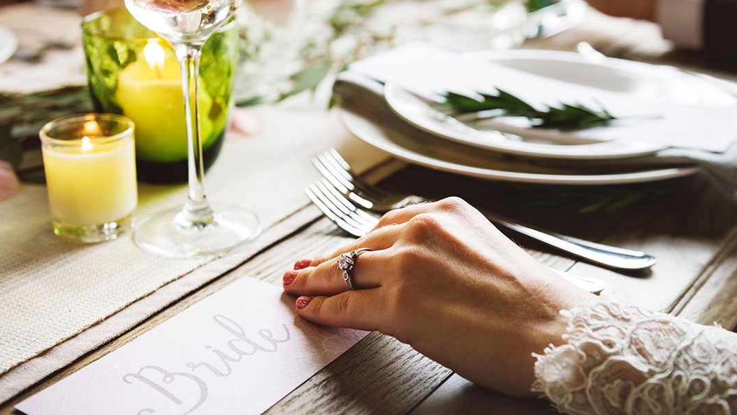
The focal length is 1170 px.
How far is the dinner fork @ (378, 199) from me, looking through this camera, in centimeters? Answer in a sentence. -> From the viewpoint of this photo, the dinner fork @ (378, 199) is 68.0 cm away.
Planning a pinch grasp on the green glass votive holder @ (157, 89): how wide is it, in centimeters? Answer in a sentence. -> Edge to edge, the green glass votive holder @ (157, 89) spans 11.4 cm.
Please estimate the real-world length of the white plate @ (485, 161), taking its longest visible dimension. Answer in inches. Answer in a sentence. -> The longest side of the white plate @ (485, 161) is approximately 8.4 in.
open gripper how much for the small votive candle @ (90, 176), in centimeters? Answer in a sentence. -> Edge to edge, the small votive candle @ (90, 176) spans 5.0 cm.
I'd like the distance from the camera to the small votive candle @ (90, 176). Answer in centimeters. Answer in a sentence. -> The small votive candle @ (90, 176) is at a depth of 63.5 cm.
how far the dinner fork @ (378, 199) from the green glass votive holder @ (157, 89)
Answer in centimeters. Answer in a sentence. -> The distance of the dinner fork @ (378, 199) from the green glass votive holder @ (157, 89) is about 14.7 cm.
